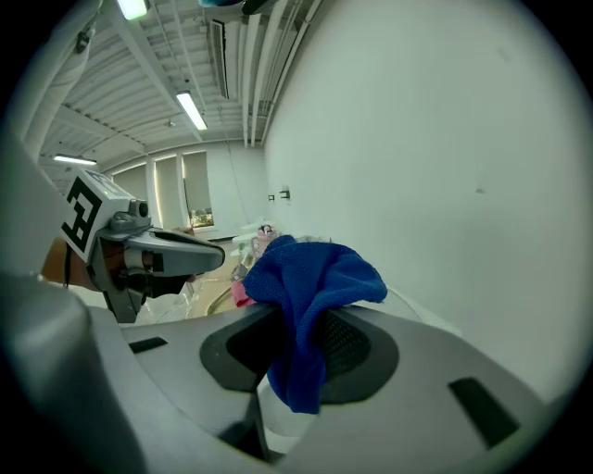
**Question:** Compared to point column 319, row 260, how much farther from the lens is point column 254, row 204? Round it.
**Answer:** 3.61 meters

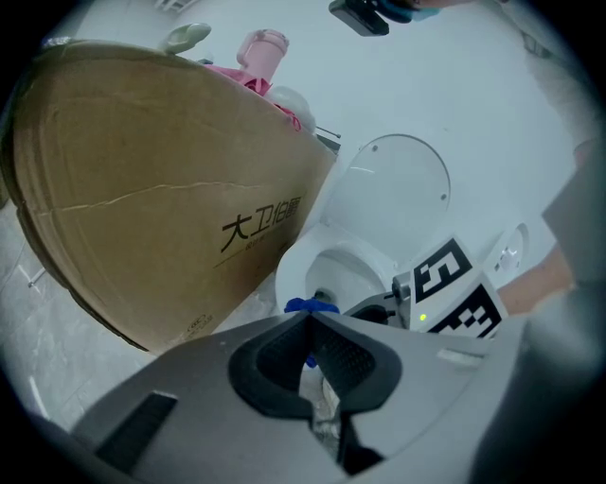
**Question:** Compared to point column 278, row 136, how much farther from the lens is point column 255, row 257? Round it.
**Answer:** 0.22 meters

